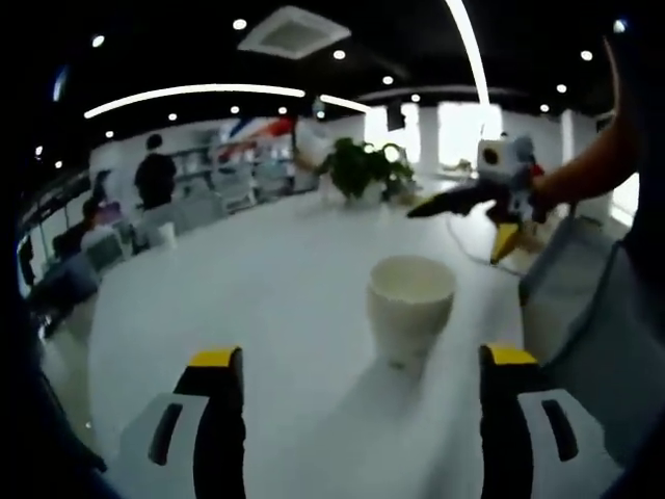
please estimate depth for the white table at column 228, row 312 roughly 0.31 m
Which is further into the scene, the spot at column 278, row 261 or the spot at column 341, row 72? the spot at column 341, row 72
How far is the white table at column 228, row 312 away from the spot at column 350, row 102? roughly 5.87 m
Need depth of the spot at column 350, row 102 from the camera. roughly 4.63 m
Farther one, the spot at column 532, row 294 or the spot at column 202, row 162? the spot at column 202, row 162
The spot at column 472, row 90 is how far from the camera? roughly 3.07 m
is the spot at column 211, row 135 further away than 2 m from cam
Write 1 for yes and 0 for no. 1
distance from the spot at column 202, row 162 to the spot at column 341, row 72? roughly 3.46 m
